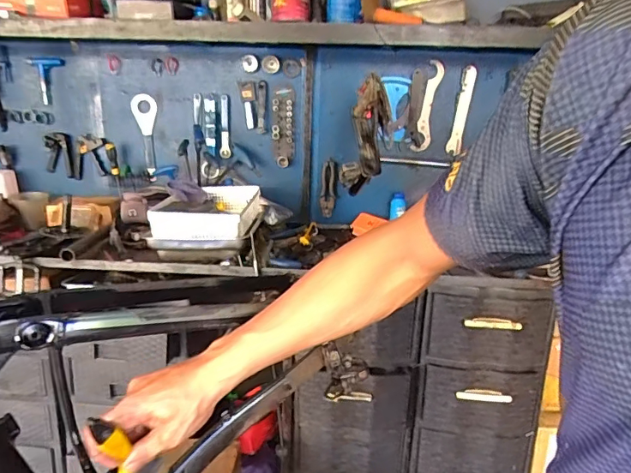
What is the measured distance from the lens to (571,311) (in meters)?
0.283

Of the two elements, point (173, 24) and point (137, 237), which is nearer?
point (173, 24)

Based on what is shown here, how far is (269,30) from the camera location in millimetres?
1251

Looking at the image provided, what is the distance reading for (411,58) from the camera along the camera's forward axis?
140.8 cm

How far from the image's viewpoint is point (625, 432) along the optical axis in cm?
25.4

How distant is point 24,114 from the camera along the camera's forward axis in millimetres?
1546

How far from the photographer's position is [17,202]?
4.965 ft

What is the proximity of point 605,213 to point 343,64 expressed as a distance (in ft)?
4.259

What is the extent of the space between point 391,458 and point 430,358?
0.329 m

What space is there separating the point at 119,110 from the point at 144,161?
0.606 ft

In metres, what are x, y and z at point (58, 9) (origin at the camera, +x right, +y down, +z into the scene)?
(-0.692, -0.611, 1.285)

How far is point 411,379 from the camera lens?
1.257 metres

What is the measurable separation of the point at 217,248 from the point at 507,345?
0.795 m

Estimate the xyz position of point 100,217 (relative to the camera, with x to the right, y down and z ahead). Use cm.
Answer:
(-68.1, -6.1, 151.2)

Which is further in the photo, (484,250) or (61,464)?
(61,464)

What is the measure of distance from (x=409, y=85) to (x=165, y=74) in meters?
0.768

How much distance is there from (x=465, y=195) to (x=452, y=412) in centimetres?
109.2

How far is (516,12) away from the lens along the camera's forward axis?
1289 millimetres

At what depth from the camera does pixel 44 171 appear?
1.567 m

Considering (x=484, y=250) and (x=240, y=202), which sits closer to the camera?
(x=484, y=250)

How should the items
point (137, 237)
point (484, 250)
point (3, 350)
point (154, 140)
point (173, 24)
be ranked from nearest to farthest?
point (484, 250) → point (3, 350) → point (173, 24) → point (137, 237) → point (154, 140)

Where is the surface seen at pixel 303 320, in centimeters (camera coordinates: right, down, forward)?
(-1.2, 8.5, 47.8)

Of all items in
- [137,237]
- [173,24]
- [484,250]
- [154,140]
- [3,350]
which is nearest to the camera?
[484,250]
